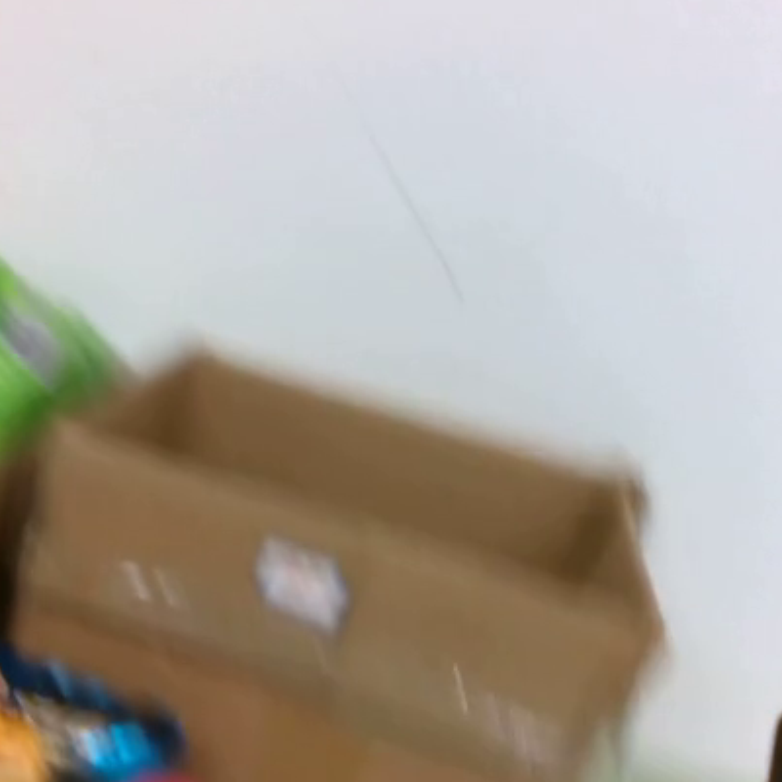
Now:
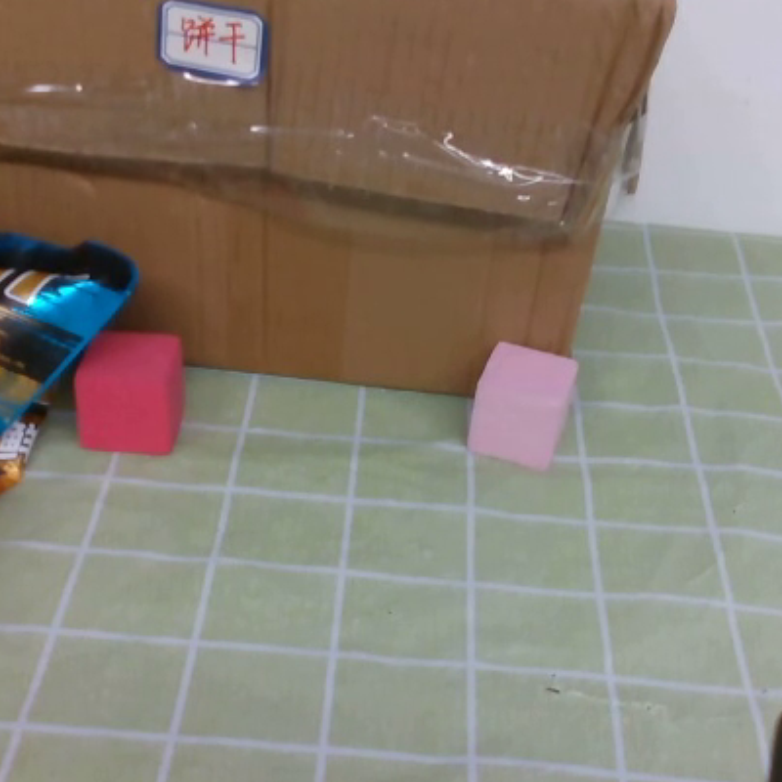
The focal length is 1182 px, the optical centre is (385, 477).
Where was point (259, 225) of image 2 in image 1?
[305, 719]
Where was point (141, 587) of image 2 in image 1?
out of view
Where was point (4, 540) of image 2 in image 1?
out of view
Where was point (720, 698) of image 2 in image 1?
out of view
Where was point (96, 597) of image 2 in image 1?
out of view
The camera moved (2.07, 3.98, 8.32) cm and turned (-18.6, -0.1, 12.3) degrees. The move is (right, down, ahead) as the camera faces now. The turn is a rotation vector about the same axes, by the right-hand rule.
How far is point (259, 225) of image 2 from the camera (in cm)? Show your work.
Match in image 1: (305, 719)
Lens distortion: small
Corrected for the turn = (305, 719) rotated by (18.6, 0.1, -12.3) degrees = (320, 345)
Parallax in y = 345 - 225 = 120 px
Pixels from centre = 345 - 477 = -132 px
Depth = (focal length × move down - pixels from centre × move ahead) / parallax = (1182 × 3.98 - (-132) × 8.32) / 120 = (4704.36 - (-1098.24)) / 120 = 5802.6 / 120 = 48.4 cm
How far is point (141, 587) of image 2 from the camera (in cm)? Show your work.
Match in image 1: out of view, so can't triangulate
Depth ≈ 43.8 cm
